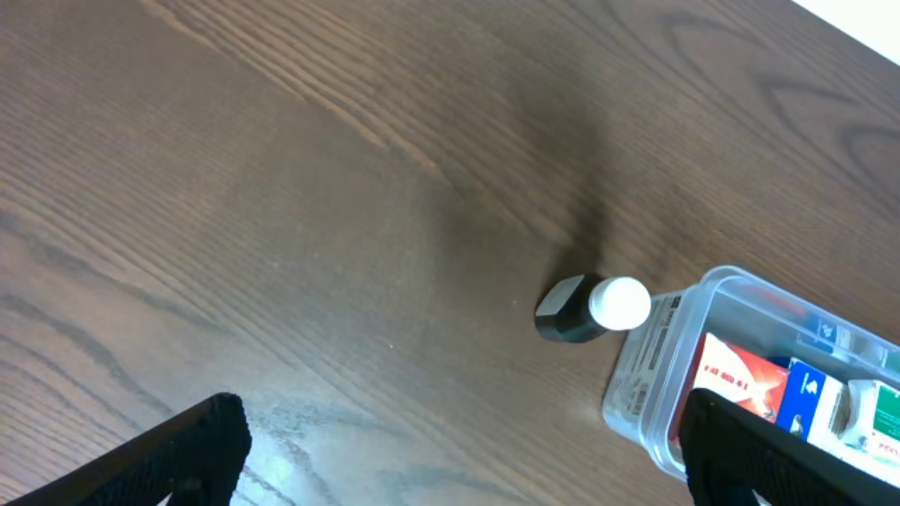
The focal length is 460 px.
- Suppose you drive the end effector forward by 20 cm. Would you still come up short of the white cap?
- no
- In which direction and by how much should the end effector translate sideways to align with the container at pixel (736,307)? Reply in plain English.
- The lateral move that lines the hand up with the container is 19.9 cm to the right.
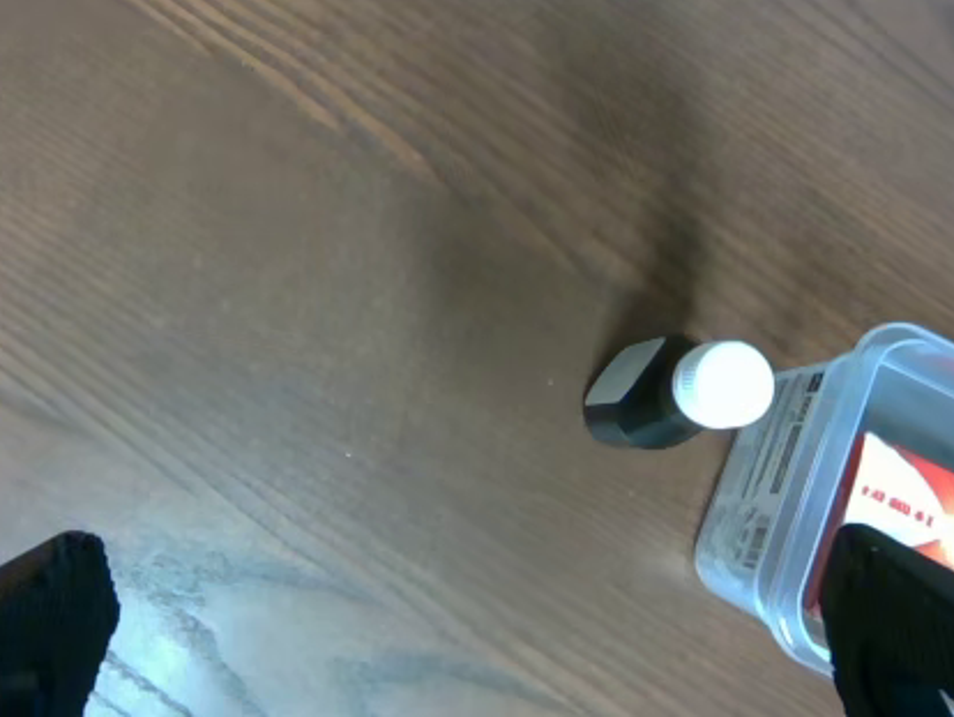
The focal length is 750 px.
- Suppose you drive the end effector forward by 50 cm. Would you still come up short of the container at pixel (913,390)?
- no
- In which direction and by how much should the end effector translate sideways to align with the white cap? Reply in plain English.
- The lateral move that lines the hand up with the white cap is 9.4 cm to the right.
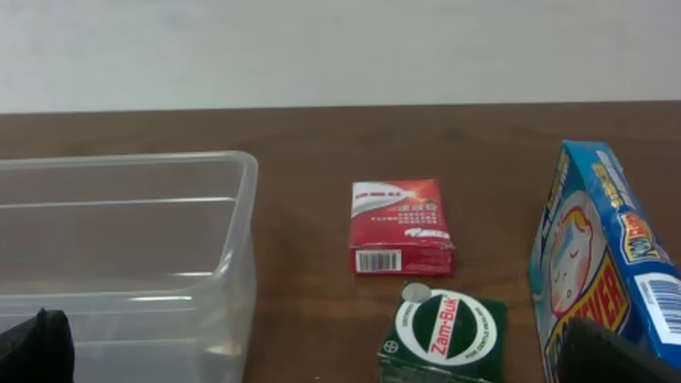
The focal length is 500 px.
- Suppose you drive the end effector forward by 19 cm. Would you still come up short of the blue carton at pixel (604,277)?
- no
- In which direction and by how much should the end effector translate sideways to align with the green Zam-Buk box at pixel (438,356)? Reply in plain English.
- The lateral move that lines the hand up with the green Zam-Buk box at pixel (438,356) is 6.4 cm to the right.
